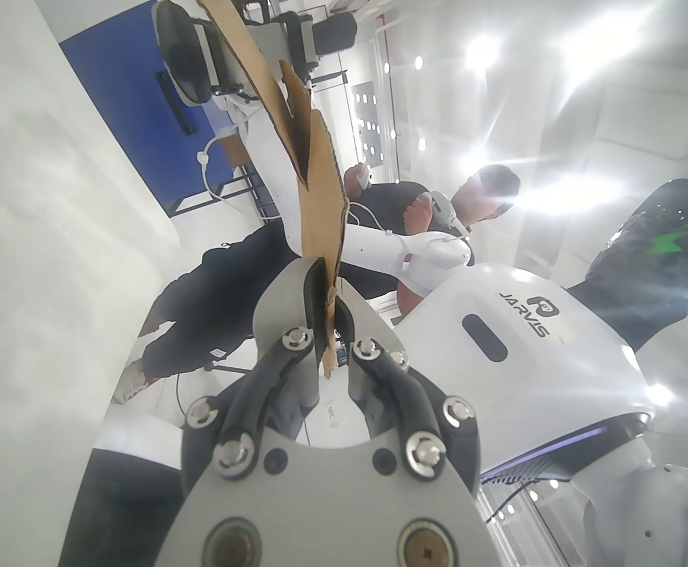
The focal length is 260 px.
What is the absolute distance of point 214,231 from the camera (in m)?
2.63

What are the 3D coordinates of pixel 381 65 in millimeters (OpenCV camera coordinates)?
(1083, -5047, 5714)

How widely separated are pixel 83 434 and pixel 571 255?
5.43 m

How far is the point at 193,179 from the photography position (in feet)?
2.22

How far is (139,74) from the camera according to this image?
52.7cm

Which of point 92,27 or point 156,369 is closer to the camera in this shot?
point 92,27

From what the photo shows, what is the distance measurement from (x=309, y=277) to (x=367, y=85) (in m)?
7.37

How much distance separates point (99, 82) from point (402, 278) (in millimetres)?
804

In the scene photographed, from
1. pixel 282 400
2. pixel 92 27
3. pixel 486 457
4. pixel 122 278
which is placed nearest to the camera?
pixel 282 400

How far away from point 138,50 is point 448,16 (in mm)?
5943

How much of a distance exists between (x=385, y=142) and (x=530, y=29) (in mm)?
3478

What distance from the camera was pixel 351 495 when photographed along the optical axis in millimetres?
52

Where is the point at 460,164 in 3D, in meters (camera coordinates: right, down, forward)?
(2.611, -2.469, 5.235)

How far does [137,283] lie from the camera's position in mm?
426

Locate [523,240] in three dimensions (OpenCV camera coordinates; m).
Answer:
(3.386, -0.777, 4.496)

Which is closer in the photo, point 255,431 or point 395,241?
point 255,431

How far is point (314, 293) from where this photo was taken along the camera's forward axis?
0.388ft

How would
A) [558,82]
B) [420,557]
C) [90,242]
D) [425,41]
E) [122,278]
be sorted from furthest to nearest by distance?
[425,41] > [558,82] > [122,278] > [90,242] > [420,557]

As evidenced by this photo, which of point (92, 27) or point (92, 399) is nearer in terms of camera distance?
point (92, 399)

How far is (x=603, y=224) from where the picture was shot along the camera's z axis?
3.38 meters

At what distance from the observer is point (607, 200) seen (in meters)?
3.25

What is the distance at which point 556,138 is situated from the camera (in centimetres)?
353.5

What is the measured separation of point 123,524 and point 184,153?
34.79 inches
